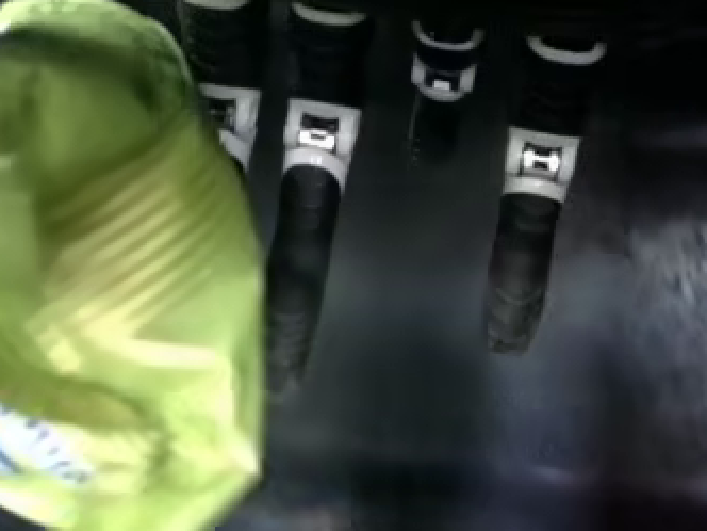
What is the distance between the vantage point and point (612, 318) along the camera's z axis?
0.26 m

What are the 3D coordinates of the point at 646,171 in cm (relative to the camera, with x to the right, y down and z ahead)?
(10.3, -3.2, 26.2)

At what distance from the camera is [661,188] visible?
25.9 cm

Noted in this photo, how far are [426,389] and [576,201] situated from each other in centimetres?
8.7

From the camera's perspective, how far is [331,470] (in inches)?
11.57

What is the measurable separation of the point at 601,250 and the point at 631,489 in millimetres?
84

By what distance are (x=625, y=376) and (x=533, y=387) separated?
32mm

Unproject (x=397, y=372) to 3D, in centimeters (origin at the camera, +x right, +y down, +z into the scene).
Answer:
(1.6, 4.0, 29.1)

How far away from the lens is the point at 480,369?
279 mm

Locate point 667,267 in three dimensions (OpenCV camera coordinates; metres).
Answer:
(0.108, 0.002, 0.256)

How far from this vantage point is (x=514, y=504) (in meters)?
0.26

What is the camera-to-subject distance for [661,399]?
0.820 ft

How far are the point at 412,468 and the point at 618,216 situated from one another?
0.12m

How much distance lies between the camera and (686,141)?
0.842 feet

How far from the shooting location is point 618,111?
268 mm

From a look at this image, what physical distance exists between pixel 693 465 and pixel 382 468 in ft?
0.36

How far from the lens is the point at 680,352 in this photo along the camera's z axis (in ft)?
0.82
